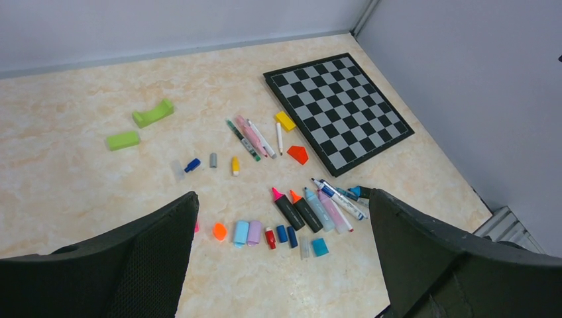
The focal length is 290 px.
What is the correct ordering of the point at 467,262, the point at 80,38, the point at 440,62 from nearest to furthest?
the point at 467,262
the point at 80,38
the point at 440,62

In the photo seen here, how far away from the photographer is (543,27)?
62.4cm

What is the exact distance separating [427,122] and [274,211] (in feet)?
2.036

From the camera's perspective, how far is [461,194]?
76.6 cm

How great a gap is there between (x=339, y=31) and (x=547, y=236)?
0.840m

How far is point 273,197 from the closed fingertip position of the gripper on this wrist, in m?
0.443

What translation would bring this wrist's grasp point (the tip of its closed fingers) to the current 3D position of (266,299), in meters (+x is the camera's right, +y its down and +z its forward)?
(-0.033, 0.222, 0.341)

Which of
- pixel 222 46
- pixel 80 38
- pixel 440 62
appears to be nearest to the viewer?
pixel 80 38

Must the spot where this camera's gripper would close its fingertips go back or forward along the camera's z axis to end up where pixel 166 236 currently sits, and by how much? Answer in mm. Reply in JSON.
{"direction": "back", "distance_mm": 42}

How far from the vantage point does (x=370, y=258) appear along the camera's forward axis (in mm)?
589

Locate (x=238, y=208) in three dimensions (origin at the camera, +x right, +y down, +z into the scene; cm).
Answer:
(-9.0, 9.5, 55.3)

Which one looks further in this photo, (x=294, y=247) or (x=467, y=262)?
(x=294, y=247)

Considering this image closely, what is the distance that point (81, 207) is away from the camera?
468 mm

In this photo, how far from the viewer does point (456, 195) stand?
2.486 feet

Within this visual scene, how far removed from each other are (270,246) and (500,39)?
0.732 metres

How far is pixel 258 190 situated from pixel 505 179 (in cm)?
68.6

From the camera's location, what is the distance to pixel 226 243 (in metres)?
0.514

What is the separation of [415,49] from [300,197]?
2.014 feet

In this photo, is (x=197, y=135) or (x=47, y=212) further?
(x=197, y=135)

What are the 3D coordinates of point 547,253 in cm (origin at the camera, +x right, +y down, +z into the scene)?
(69.1, 24.9, 74.9)

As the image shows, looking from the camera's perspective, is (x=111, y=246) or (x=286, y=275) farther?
(x=286, y=275)

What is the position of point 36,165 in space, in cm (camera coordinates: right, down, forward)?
(-41.9, 1.2, 47.7)

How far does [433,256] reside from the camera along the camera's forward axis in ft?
0.276

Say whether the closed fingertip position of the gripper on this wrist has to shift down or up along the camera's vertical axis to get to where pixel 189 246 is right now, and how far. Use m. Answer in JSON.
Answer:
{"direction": "down", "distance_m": 0.021}

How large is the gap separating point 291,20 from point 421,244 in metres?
0.849

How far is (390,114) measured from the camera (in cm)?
79.9

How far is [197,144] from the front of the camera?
590 mm
